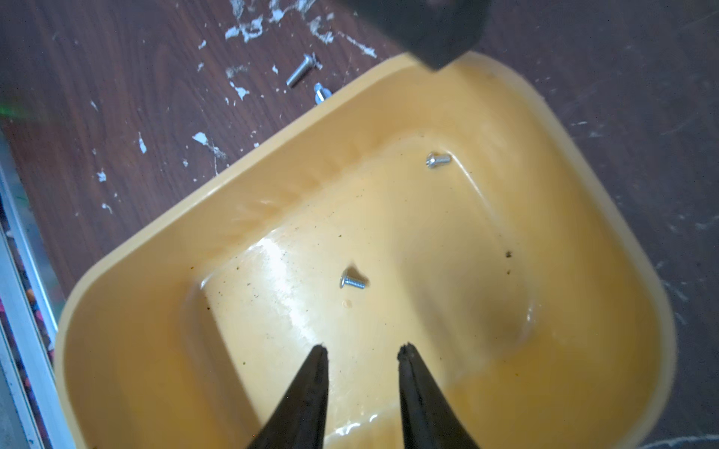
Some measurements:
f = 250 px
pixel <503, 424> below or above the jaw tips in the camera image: Below.
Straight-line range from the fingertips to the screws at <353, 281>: 0.071 meters.
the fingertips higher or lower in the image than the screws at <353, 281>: Lower.
